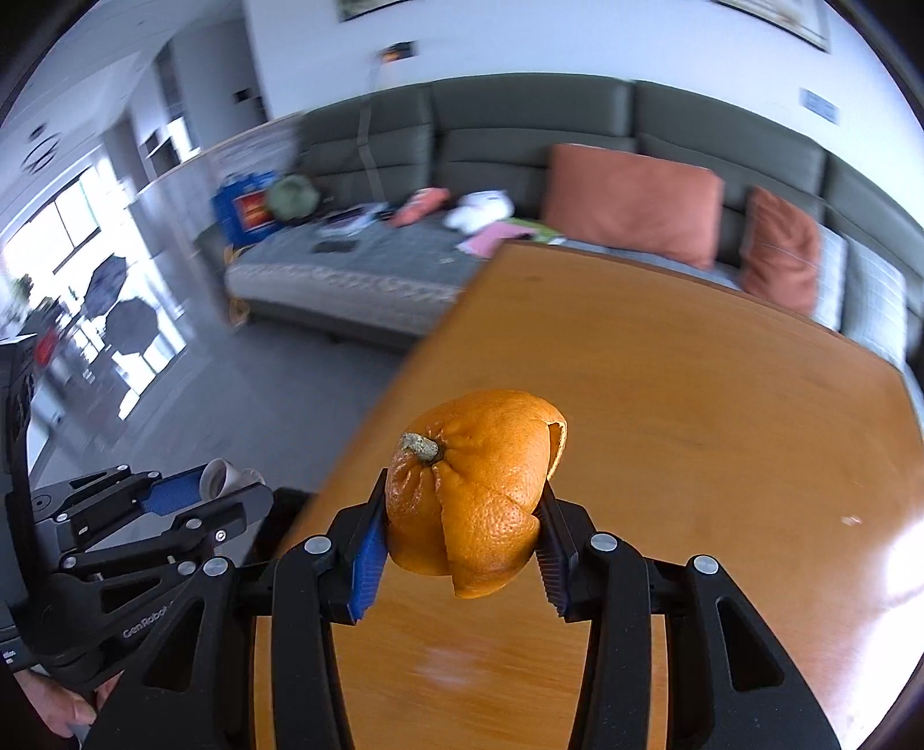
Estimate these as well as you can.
Query: Camera distance of the hollow orange peel? I need it in centimetres. Round it.
Result: 8 centimetres
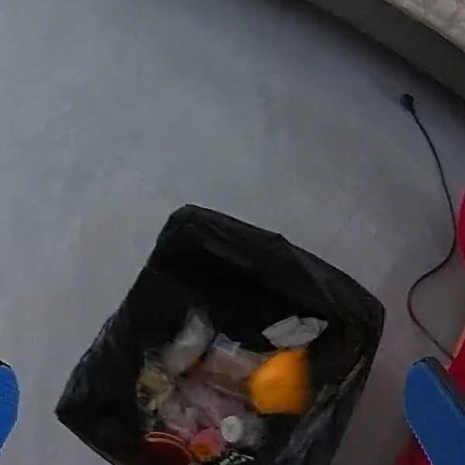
Query: Camera distance of the orange peel? I need it in centimetres. Round it.
Result: 69 centimetres
